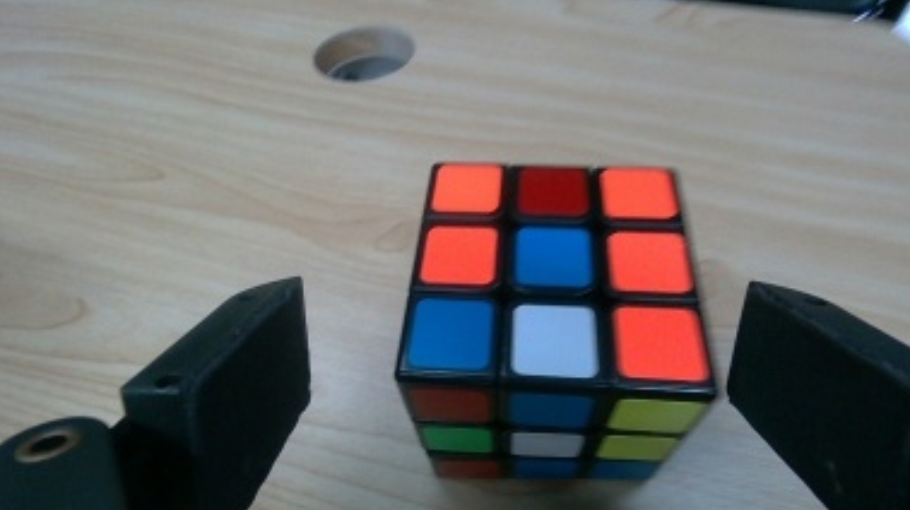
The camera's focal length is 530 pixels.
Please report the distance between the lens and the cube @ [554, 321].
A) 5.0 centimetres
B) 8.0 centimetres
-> B
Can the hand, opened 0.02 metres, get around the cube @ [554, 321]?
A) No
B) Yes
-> A
